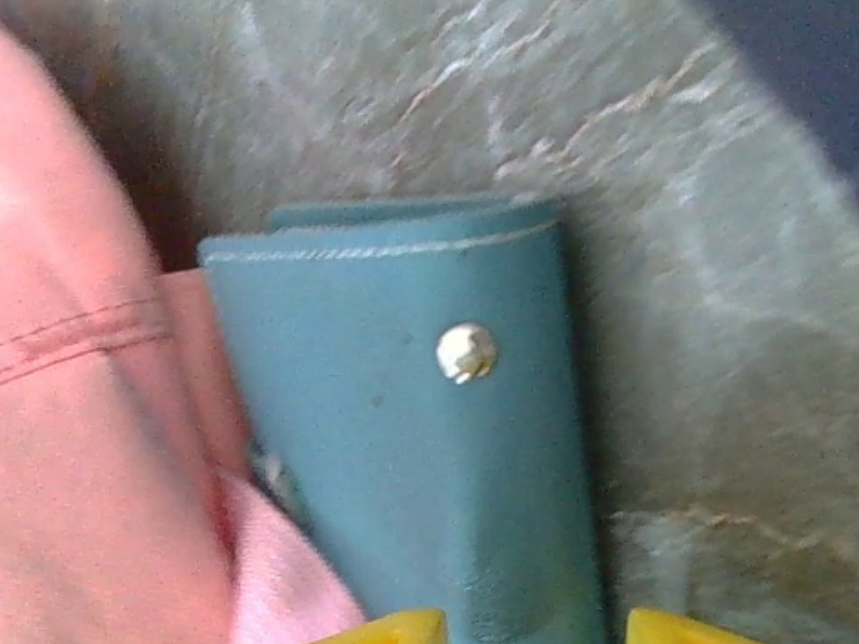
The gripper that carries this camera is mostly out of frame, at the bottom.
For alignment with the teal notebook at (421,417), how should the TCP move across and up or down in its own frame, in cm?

left by 1.5 cm; up by 3.0 cm

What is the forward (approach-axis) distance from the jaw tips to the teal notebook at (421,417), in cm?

0.8 cm

